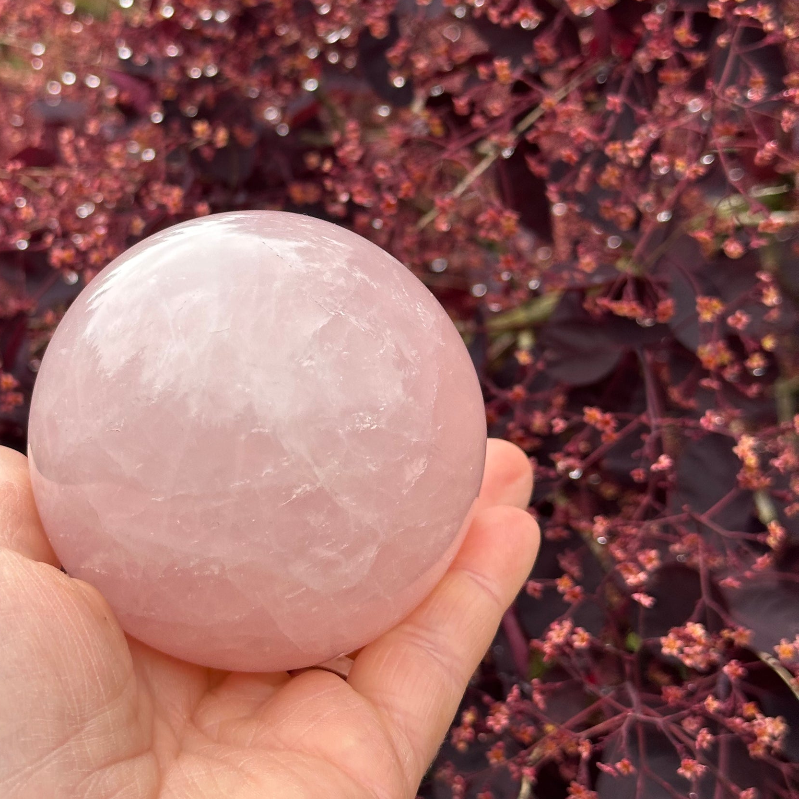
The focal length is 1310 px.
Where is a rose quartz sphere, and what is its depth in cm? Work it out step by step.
Pixel: (258, 439)
Opposite edges: (204, 219), (311, 663)
Span in the image = √((311 - 204)² + (663 - 219)²) = 457 px
Actual span ≈ 8.4 cm
Distance = focal length × actual span / span in the image = 1310 × 8.4 / 457 = 24.1 cm
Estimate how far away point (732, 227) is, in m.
0.27
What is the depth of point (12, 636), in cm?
22.9
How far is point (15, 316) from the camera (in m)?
0.29
